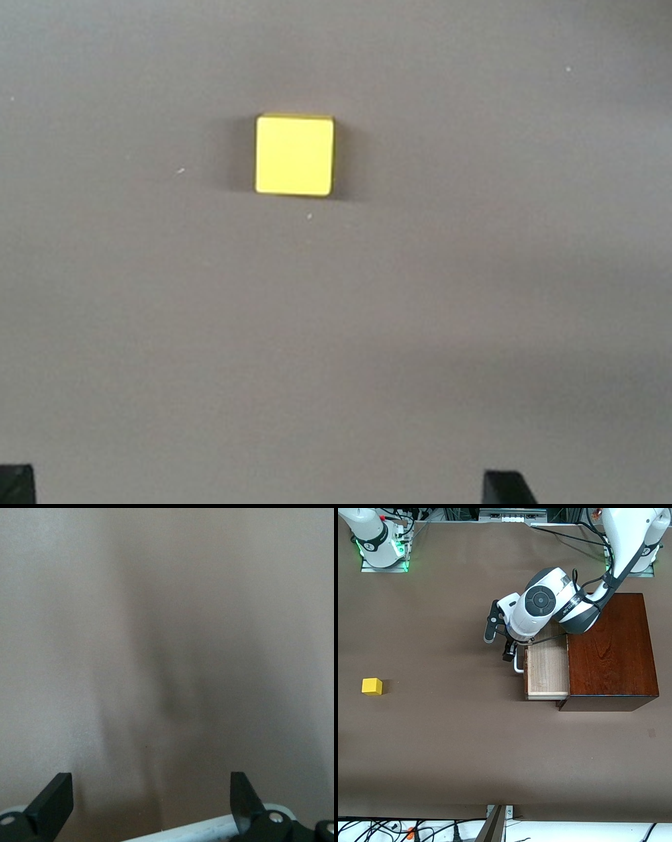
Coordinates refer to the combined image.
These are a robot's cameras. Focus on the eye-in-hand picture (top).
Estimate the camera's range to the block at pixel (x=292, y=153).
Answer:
approximately 503 mm
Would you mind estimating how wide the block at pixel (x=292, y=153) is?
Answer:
approximately 54 mm
